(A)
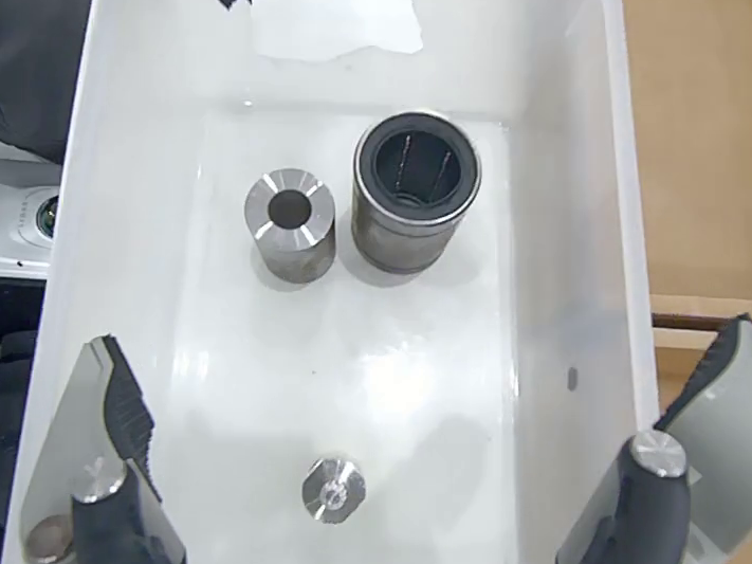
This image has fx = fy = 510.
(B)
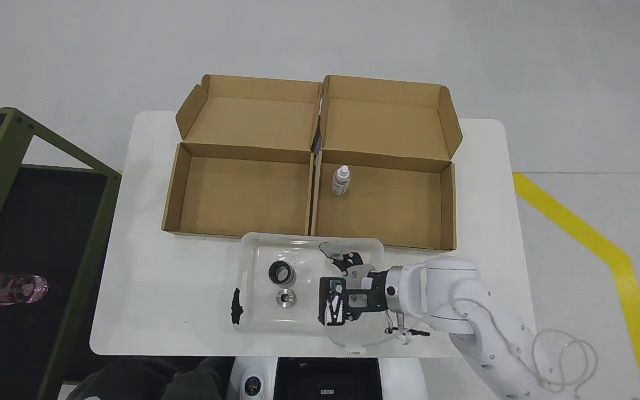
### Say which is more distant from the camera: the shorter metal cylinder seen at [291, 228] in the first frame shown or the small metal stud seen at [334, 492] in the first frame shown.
the shorter metal cylinder

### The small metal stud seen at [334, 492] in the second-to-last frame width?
roughly 2.5 cm

